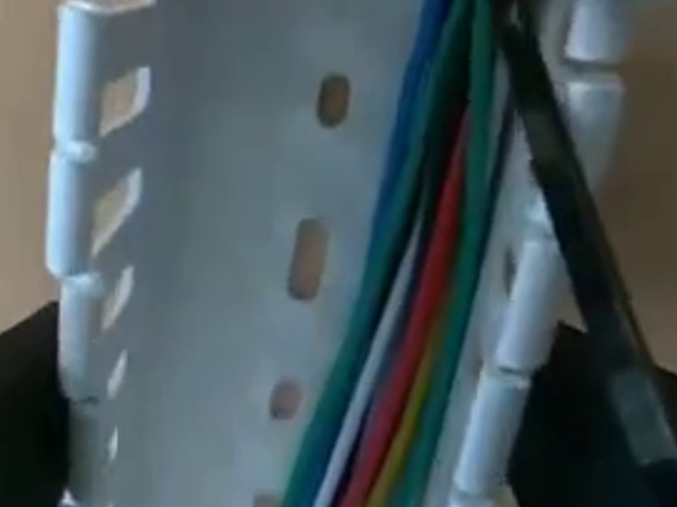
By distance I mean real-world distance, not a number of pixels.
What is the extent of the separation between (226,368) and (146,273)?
0.021 meters

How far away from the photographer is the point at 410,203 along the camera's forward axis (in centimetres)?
10.4

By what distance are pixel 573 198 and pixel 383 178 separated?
0.130 ft

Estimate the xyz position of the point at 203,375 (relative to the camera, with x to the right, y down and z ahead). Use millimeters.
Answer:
(-20, 18, 116)

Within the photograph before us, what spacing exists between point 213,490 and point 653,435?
0.230ft

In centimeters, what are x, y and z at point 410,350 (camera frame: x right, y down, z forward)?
(0.8, 1.2, 10.5)

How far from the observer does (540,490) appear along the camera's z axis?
9.7cm

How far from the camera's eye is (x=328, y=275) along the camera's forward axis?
11.4 centimetres

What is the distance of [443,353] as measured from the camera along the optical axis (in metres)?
0.104

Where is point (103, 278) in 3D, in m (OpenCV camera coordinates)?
(-0.027, 0.003, 0.089)

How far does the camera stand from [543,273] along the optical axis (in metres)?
0.077

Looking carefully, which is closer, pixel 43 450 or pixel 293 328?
pixel 43 450

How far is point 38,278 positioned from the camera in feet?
0.408

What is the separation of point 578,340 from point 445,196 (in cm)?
2.2

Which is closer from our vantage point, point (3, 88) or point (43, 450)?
point (43, 450)

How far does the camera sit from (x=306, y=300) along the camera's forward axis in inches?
4.53

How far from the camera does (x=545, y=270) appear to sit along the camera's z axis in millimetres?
77

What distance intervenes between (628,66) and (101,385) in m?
0.076

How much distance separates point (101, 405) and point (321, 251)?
37 millimetres

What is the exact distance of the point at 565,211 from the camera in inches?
2.80

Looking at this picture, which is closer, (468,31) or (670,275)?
(468,31)
